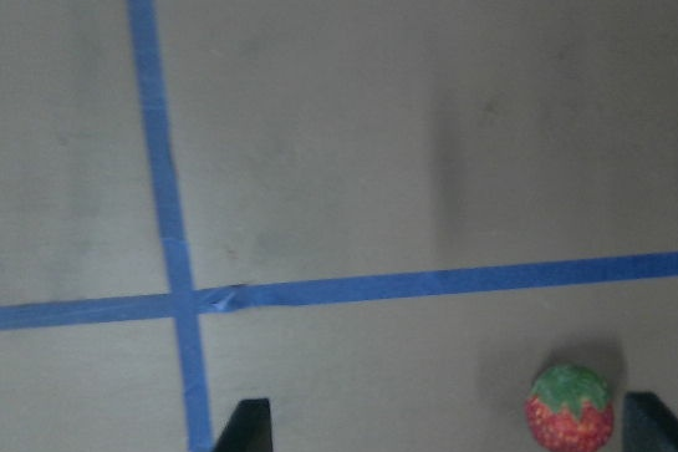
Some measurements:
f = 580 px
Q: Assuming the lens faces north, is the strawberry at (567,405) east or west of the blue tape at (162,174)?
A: east
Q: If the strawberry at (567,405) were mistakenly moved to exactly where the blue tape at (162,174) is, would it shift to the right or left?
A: left
